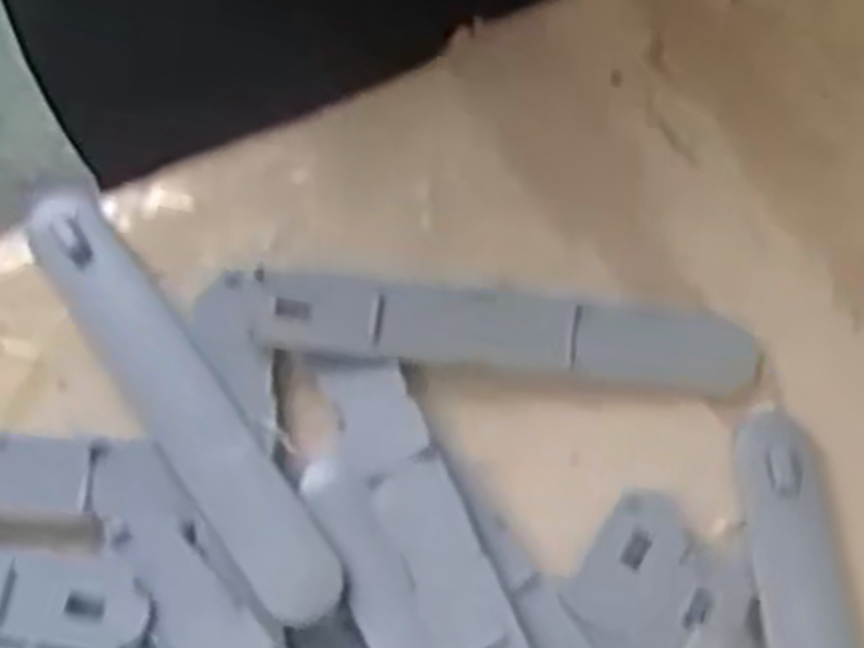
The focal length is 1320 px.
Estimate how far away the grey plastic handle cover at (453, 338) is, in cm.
24.1
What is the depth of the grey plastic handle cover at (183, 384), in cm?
23.7
